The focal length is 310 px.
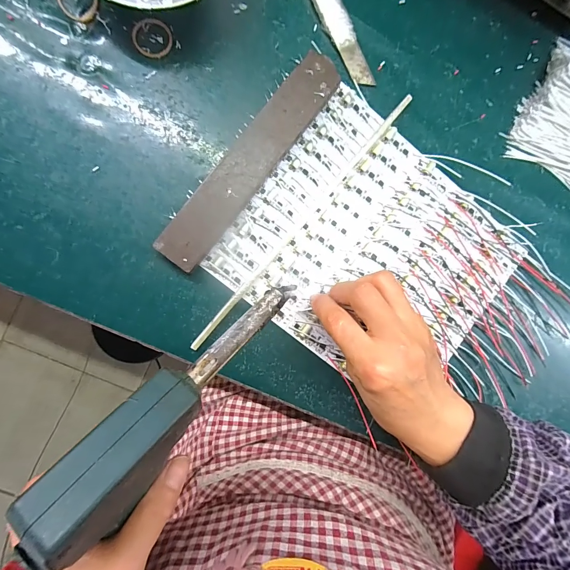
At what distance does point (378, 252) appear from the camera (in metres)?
0.278

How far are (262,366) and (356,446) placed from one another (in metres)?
0.154

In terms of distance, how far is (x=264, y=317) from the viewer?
0.664 ft

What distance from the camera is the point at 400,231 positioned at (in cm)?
28.0

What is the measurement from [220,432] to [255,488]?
72 millimetres

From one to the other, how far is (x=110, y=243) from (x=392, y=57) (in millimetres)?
288

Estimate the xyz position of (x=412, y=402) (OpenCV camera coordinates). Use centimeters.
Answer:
(8.4, 7.7, 20.8)

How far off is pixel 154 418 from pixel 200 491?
0.237m

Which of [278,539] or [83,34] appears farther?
[83,34]

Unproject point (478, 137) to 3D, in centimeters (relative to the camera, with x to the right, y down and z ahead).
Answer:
(18.0, -13.7, 29.2)

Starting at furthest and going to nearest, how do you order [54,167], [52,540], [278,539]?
[54,167], [278,539], [52,540]

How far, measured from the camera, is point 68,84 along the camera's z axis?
9.42 inches

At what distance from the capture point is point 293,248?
0.875ft

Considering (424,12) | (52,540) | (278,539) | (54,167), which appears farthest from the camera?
(424,12)

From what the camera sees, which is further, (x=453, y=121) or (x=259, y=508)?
(x=453, y=121)

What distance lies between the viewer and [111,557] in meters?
0.162

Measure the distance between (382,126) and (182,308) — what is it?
0.750 ft

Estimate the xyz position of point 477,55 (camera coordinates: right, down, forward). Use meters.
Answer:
(0.176, -0.209, 0.287)

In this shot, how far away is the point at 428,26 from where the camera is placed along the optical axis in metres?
0.280

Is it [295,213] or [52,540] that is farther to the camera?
[295,213]

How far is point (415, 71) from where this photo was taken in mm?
279

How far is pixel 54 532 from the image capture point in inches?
4.66

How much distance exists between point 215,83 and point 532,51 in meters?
0.298
